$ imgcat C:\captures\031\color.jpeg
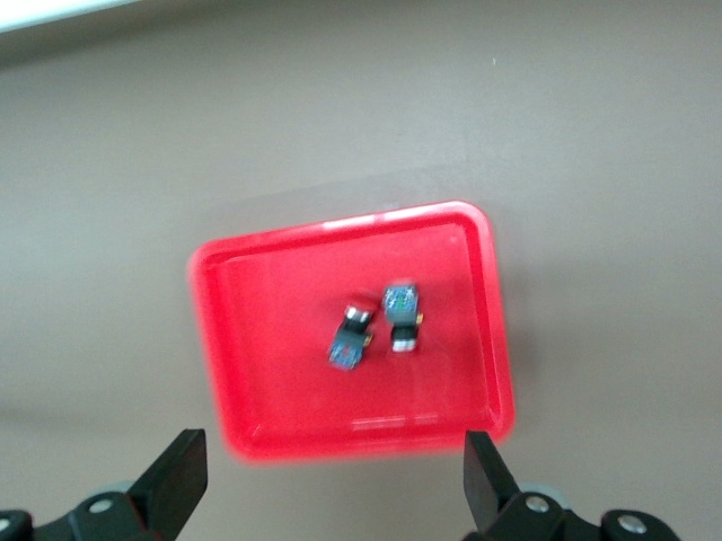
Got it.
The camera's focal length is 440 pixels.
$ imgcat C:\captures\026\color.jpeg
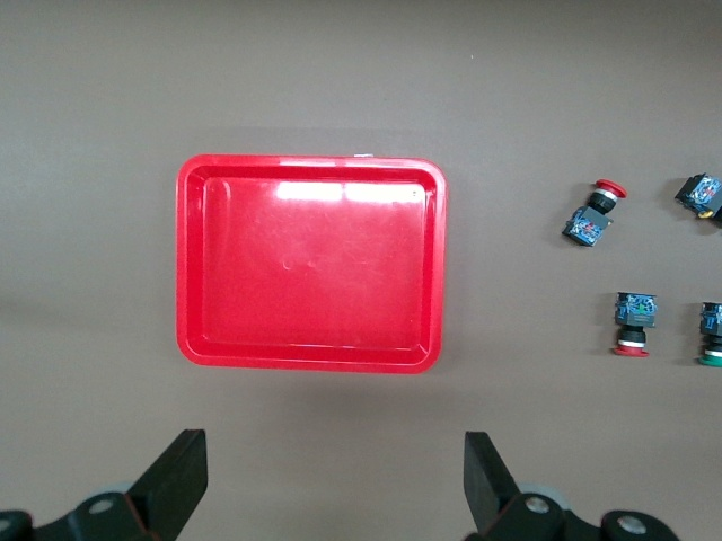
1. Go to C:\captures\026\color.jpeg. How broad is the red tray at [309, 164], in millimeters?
331 mm
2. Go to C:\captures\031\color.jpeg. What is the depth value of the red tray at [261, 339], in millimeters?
515 mm
